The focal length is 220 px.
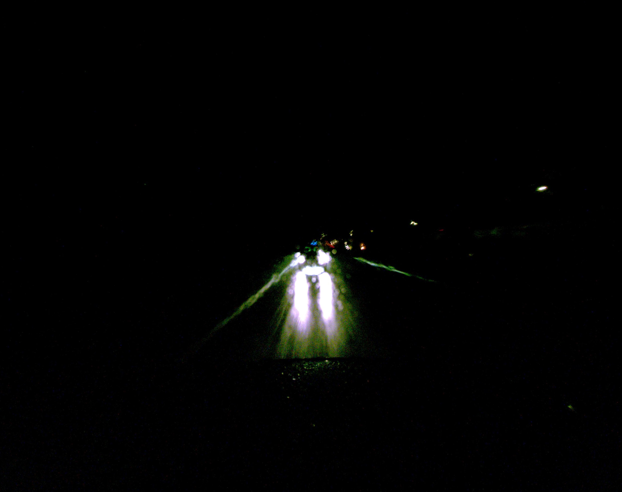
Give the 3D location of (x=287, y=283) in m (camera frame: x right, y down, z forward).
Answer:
(-1.12, 1.57, 9.80)

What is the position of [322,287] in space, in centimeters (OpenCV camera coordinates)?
(43, 158, 888)

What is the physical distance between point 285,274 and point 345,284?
4.78 m

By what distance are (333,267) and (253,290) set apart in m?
9.48

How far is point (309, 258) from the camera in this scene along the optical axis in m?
12.9

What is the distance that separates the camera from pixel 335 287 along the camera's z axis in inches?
343

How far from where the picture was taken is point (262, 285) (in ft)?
27.9

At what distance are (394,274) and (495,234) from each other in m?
15.1

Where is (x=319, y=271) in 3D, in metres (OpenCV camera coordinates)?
(0.40, 1.37, 12.94)

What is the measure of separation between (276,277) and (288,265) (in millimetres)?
6083

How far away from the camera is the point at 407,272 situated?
11960 mm

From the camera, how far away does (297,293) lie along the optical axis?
7.67 metres

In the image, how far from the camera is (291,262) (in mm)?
19477

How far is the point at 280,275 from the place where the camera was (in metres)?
12.0

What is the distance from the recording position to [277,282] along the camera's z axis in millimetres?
10016

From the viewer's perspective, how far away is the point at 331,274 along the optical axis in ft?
41.1
